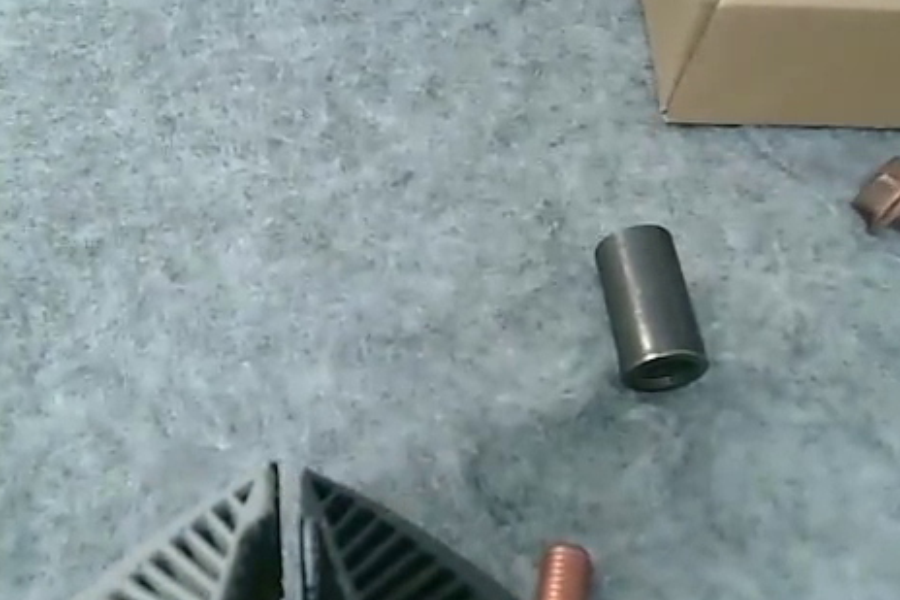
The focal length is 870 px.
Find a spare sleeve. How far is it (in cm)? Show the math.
Position in the image: (648, 307)
Opposite edges: (628, 227), (669, 389)
Size in the image = √((669 − 628)² + (389 − 227)²) = 167 px
True size ≈ 3.5 cm
Depth = focal length × true size ÷ size in the image = 870 × 3.5 ÷ 167 = 18.2 cm
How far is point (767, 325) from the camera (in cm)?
17.9
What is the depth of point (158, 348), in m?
0.175
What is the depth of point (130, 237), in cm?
18.6
